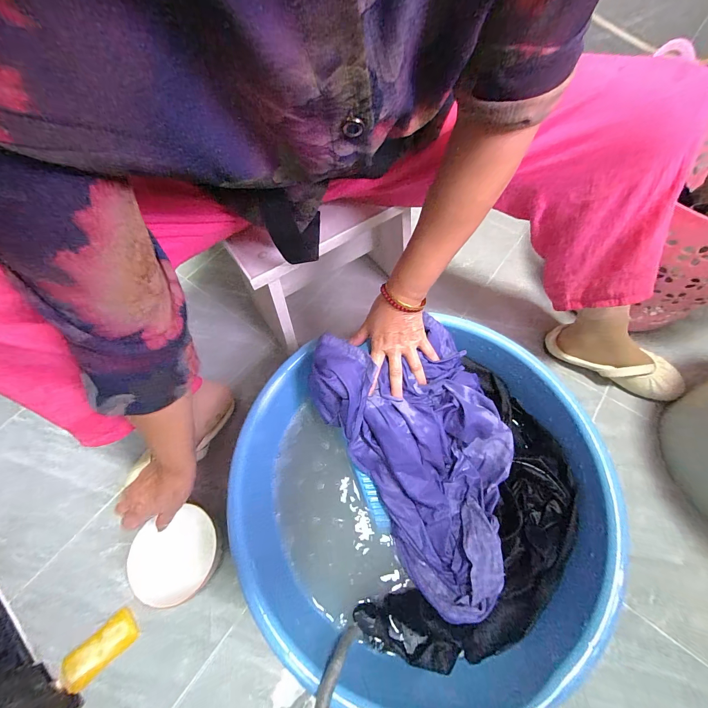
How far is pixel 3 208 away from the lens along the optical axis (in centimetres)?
15.5

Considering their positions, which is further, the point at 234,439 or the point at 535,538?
the point at 234,439

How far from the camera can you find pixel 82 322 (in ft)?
0.74

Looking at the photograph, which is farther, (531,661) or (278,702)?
(278,702)

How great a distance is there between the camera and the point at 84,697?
0.44 m

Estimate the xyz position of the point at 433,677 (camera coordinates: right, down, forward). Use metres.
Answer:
(0.092, 0.378, 0.363)

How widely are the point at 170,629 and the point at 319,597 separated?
252 millimetres

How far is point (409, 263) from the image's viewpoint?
37.0 centimetres

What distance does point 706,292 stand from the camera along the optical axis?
1.764 feet

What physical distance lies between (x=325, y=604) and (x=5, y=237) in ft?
1.62

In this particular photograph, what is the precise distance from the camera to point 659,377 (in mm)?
575

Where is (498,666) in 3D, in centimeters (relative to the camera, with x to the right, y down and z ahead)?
(16.5, 35.7, 35.6)

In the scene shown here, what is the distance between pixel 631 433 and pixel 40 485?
1098 mm

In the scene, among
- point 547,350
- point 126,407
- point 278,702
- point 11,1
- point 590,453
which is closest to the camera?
point 11,1

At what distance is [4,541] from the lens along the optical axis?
523mm

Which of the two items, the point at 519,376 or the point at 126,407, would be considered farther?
the point at 519,376

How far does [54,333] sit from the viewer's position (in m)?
0.30

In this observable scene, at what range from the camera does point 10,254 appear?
0.590 feet

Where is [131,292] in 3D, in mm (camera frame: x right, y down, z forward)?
(-164, -45, 229)

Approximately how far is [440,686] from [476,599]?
0.10 metres

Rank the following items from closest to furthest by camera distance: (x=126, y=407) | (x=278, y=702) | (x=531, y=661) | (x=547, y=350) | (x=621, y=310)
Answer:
(x=126, y=407) < (x=531, y=661) < (x=278, y=702) < (x=621, y=310) < (x=547, y=350)

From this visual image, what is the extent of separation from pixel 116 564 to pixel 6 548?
0.630ft

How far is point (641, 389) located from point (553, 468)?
1.004 feet
